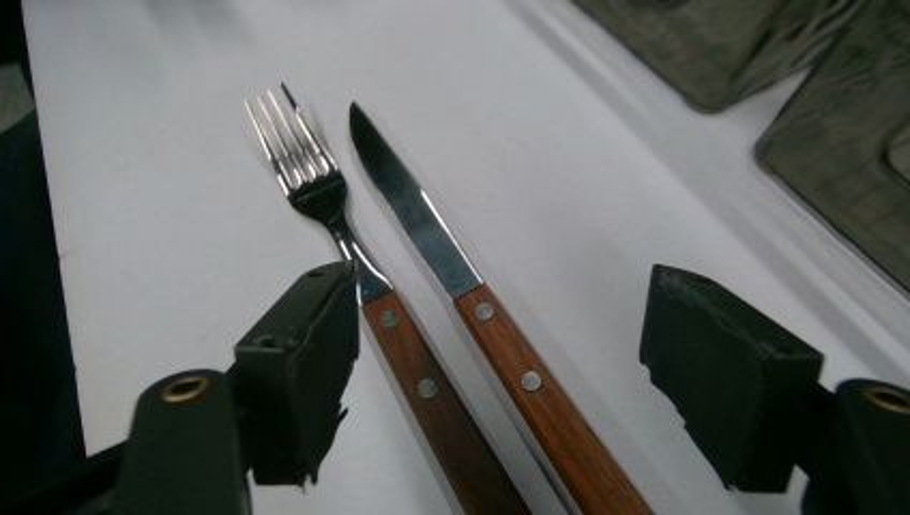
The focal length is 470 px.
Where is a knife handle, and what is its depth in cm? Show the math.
Pixel: (589, 471)
Edges: (528, 422), (567, 395)
Span in pixels = √((567 - 528)² + (422 - 395)²) = 47 px
Actual span ≈ 1.4 cm
Distance = focal length × actual span / span in pixels = 470 × 1.4 / 47 = 14.0 cm
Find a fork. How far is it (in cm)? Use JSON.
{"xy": [307, 172], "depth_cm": 19.5}
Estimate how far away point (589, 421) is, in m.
0.14
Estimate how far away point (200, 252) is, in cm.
17.9
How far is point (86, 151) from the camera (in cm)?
21.0
